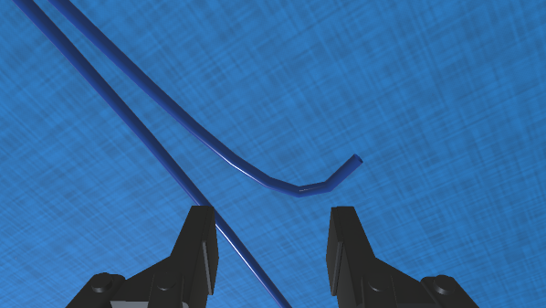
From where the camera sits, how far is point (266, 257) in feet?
0.79

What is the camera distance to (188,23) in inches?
6.65

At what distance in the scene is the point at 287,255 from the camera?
0.791 feet

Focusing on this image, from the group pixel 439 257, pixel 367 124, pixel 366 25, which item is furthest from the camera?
pixel 439 257

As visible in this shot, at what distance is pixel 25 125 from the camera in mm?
195

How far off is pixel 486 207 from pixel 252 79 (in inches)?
6.01

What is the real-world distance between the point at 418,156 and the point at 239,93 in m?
0.10

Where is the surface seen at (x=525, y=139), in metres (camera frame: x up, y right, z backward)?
(0.007, 0.129, -0.199)

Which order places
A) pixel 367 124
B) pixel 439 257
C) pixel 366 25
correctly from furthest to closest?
1. pixel 439 257
2. pixel 367 124
3. pixel 366 25

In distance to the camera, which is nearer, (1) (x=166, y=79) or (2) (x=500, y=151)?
(1) (x=166, y=79)

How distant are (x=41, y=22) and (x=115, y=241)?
13.2 centimetres

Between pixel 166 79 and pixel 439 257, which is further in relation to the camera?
pixel 439 257

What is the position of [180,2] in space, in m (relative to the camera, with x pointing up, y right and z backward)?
(0.065, -0.040, -0.165)

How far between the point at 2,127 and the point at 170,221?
0.10 m

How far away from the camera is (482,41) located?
0.568ft

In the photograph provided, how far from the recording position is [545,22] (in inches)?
6.65

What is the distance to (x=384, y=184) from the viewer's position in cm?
21.3

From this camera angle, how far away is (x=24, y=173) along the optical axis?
0.688 ft

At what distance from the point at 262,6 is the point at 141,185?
11.7cm

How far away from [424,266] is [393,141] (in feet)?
0.32

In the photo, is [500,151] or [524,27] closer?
[524,27]

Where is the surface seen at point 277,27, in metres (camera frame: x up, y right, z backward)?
(0.056, 0.002, -0.170)

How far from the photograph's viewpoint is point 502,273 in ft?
0.82
